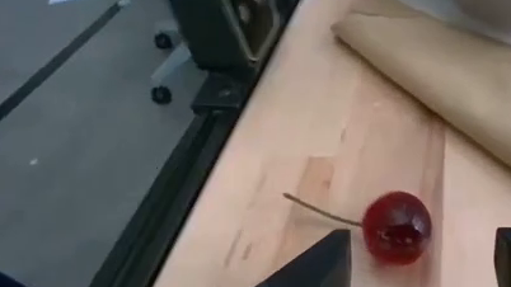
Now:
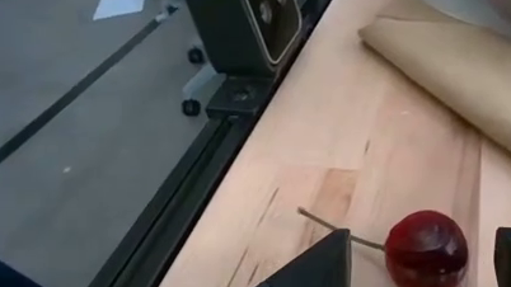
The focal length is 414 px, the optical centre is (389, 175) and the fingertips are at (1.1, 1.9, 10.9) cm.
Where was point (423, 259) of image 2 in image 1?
[394, 233]
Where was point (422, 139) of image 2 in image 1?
[392, 127]
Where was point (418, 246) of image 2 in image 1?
[389, 222]
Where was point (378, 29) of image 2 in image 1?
[350, 25]
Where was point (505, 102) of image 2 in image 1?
[466, 93]
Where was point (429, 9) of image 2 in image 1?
[396, 3]
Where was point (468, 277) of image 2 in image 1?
[433, 246]
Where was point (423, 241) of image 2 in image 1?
[394, 218]
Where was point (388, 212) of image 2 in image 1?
[363, 193]
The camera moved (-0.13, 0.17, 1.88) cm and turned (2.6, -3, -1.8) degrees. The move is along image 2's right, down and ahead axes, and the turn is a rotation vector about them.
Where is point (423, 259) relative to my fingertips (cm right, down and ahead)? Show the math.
In image 1: (394, 233)
Lens distortion: small
Corrected for the turn = (394, 233) rotated by (-2.6, 3, 1.8) degrees = (414, 253)
Shift in x = 414 - 423 = -9 px, too small to triangulate
Depth ≈ 10.7 cm
Right of the camera = (x - centre x) · depth / focal length = (423 - 389) · 10.7 / 414 = 0.9 cm
Down from the camera = (y - centre y) · depth / focal length = (259 - 175) · 10.7 / 414 = 2.2 cm
Offset = (right, down, depth) - fingertips = (0.9, 2.2, 10.7) - (1.1, 1.9, 10.9) = (-0.2, 0.3, -0.2) cm
Between the fingers? yes
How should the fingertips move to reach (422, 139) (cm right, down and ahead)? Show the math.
In image 1: (392, 127)
Lens distortion: small
Corrected for the turn = (392, 127) rotated by (-2.6, 3, 1.8) degrees = (415, 146)
Shift in x = 415 - 422 = -7 px, too small to triangulate
Depth ≈ 16.4 cm
Right of the camera = (x - centre x) · depth / focal length = (422 - 389) · 16.4 / 414 = 1.3 cm
Down from the camera = (y - centre y) · depth / focal length = (139 - 175) · 16.4 / 414 = -1.4 cm
Offset = (right, down, depth) - fingertips = (1.3, -1.4, 16.4) - (1.1, 1.9, 10.9) = (0.2, -3.3, 5.5) cm
Between the fingers? no
